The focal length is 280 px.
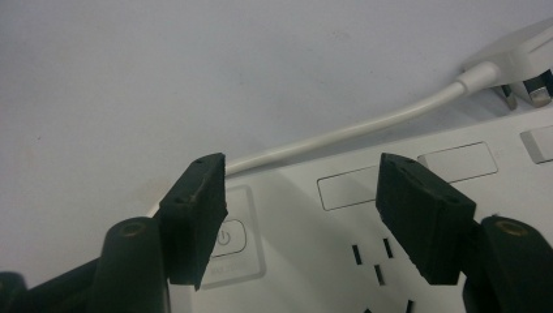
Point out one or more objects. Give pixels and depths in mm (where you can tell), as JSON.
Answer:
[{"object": "strip", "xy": [307, 260], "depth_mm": 116}, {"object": "cable", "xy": [364, 128]}, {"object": "plug", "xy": [515, 59], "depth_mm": 122}, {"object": "round power button", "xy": [224, 238], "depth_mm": 121}]

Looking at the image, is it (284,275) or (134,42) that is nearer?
(284,275)

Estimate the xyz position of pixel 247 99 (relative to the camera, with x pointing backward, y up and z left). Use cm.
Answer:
(-16.8, 3.3, 1.7)

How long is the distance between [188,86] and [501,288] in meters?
0.170

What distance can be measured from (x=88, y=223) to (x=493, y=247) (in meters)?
0.182

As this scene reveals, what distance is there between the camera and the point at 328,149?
153 mm

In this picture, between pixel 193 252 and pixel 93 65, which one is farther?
pixel 93 65

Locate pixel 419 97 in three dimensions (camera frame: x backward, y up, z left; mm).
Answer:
(-156, 32, -79)

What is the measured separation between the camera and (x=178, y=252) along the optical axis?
0.234 feet

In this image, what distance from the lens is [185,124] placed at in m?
0.168

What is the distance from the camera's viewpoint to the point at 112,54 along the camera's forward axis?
189 mm

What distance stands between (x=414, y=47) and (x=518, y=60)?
0.176ft

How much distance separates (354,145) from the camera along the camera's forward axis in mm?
153

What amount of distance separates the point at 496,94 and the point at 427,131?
0.043 metres

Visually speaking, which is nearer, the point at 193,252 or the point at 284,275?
the point at 193,252

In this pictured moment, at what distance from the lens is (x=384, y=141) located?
0.151m

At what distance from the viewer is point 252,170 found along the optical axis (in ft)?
0.489

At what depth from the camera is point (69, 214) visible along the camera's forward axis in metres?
0.161
